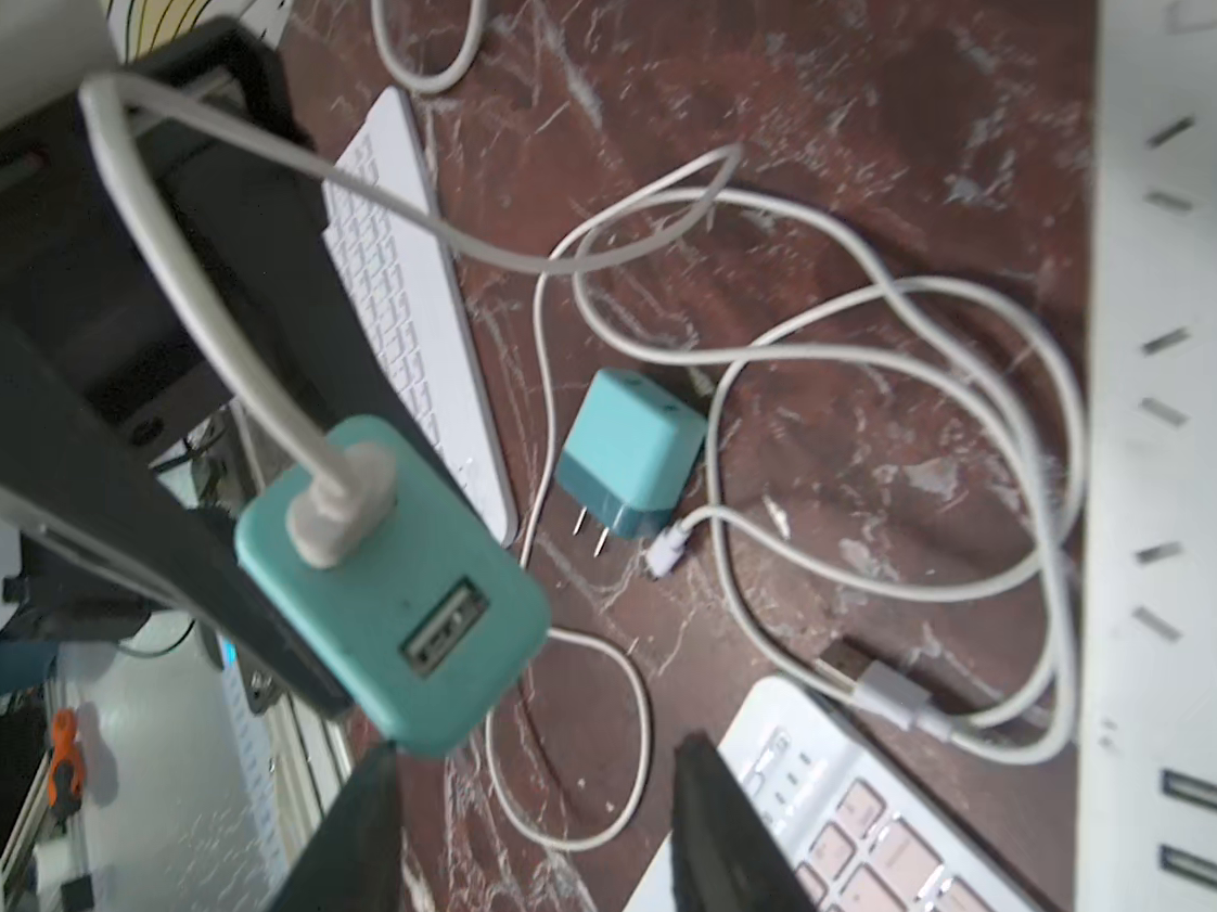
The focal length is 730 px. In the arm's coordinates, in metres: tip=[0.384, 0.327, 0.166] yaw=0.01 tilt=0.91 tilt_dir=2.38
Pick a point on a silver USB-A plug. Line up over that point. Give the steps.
Silver USB-A plug: pixel (889, 685)
Where the gripper would land: (912, 601)
Gap right in the picture ≈ -0.005 m
Gap up in the picture ≈ -0.021 m
Picture right, in the arm's axes = (cos(yaw), sin(yaw)) = (cos(0.01), sin(0.01)) = (1.000, 0.010)
Picture up, in the arm's axes = (-sin(yaw), cos(yaw)) = (-0.010, 1.000)
Move = gap right · picture right + gap up · picture up = -0.005 · (1.000, 0.010) + (-0.021) · (-0.010, 1.000) = (-0.005, -0.021) m
Goal = tip + move = (0.384, 0.327) + (-0.005, -0.021) = (0.379, 0.306) m
Distance to move = √((-0.005)² + (-0.021)²) = 0.022 m
Lined up before moving (within 0.02 m)? 0.022 ≥ 0.02, so no
